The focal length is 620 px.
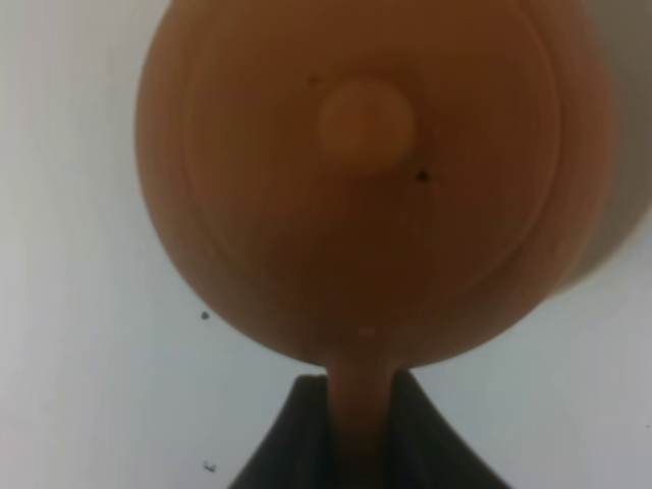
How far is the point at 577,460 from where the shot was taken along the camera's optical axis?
0.178 m

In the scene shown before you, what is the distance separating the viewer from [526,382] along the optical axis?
17.4 cm

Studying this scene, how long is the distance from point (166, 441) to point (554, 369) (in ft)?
0.415

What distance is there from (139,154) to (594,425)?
0.477ft

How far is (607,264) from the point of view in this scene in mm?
159

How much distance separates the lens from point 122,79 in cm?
17.4

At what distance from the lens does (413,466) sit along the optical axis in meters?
0.084

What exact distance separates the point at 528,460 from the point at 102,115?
6.22 inches

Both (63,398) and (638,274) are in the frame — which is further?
(63,398)

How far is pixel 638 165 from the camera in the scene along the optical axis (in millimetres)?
150

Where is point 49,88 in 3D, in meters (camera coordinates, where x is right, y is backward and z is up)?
(-0.081, -0.181, 0.045)

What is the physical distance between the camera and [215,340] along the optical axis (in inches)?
7.61

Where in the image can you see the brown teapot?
[367, 195]

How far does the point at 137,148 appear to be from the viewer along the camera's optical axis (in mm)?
171

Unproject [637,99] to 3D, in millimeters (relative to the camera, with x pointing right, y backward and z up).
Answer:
(72, -146, 34)

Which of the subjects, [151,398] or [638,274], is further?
[151,398]

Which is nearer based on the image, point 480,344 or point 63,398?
point 480,344

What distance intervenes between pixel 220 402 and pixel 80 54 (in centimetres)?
11.2
